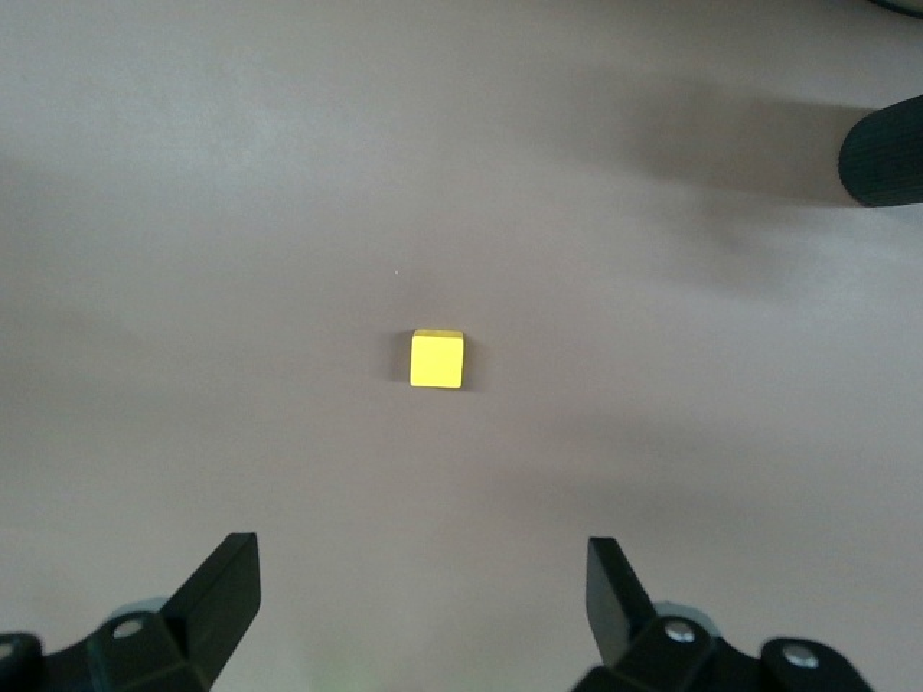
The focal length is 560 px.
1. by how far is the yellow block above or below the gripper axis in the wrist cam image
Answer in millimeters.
Up by 15 millimetres
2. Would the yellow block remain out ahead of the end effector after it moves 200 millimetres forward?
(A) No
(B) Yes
(B) Yes
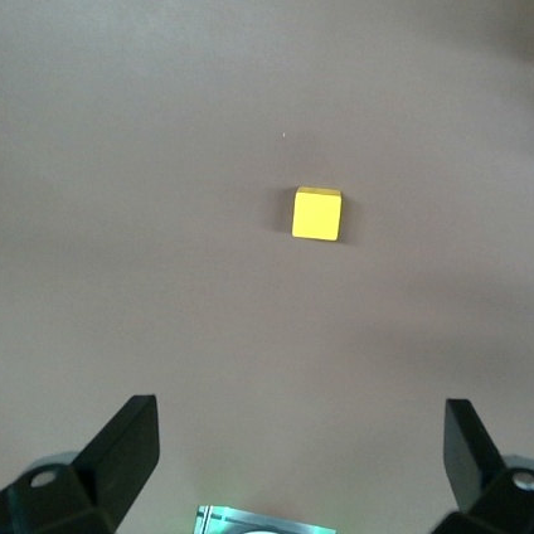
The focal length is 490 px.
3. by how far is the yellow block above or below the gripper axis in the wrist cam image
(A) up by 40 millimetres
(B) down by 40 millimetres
(A) up by 40 millimetres
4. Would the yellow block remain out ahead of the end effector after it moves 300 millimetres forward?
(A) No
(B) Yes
(B) Yes
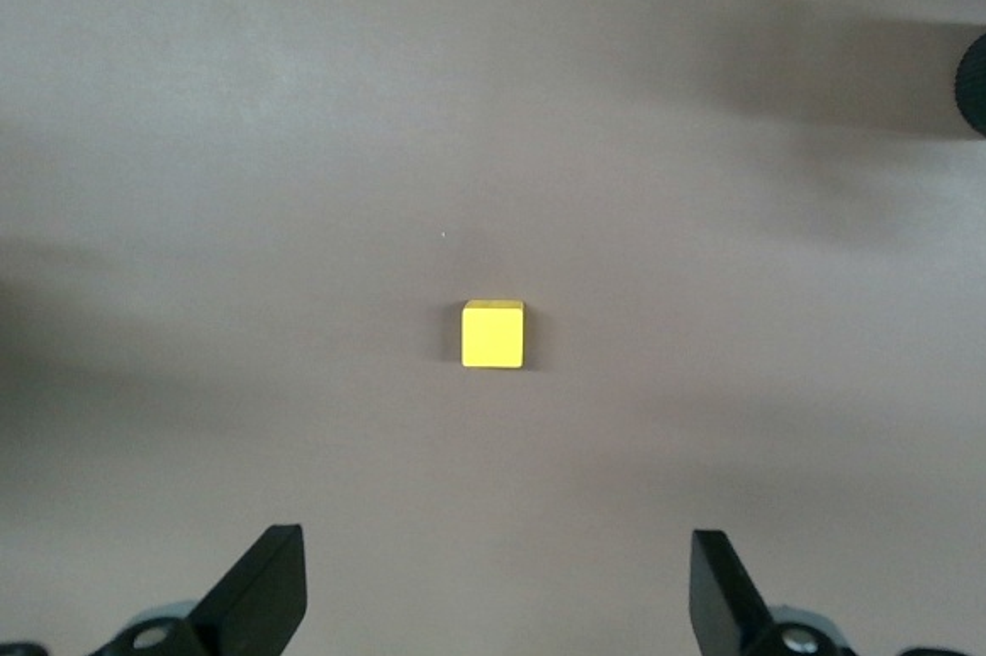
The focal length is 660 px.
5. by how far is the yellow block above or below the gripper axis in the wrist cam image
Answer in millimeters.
Up by 5 millimetres
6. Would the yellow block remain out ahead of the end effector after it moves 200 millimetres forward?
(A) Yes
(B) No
(A) Yes
